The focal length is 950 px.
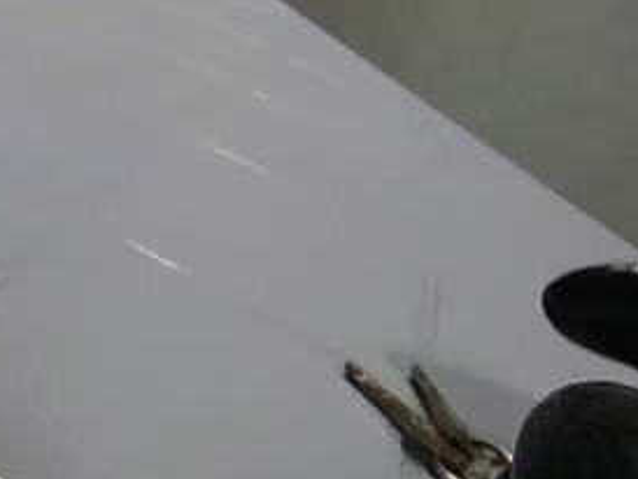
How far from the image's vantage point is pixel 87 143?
1.083 feet

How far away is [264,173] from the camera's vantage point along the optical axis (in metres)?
0.374

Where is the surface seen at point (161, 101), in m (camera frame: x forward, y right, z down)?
(0.406, -0.067, -0.059)

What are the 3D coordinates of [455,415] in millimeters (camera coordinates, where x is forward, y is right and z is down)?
(248, 35, 45)

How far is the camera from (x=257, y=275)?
0.284m

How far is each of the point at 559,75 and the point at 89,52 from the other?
596 millimetres

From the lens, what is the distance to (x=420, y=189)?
43.7 cm

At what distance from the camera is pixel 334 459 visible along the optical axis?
0.697ft

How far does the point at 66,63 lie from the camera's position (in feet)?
1.325

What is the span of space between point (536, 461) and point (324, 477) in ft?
0.355

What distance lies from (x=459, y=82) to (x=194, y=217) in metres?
0.732

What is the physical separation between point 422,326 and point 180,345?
93mm

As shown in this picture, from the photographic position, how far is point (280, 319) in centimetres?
26.2

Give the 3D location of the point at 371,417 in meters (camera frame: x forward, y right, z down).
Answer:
(0.235, 0.013, 0.044)

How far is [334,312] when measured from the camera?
0.281m

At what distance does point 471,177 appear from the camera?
1.630 feet
